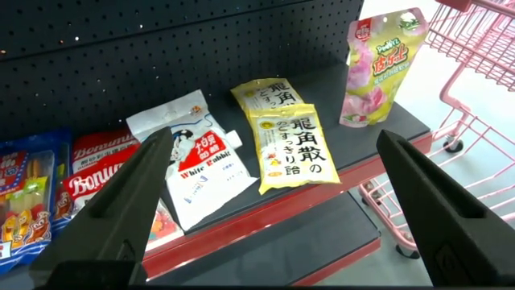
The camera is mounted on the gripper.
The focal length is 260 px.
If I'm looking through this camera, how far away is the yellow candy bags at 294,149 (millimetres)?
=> Approx. 452 mm
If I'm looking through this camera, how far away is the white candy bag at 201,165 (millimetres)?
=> Approx. 413 mm
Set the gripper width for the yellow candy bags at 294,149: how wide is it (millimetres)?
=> Approx. 119 mm
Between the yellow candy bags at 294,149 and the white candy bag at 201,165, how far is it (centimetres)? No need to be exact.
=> Approx. 16 cm
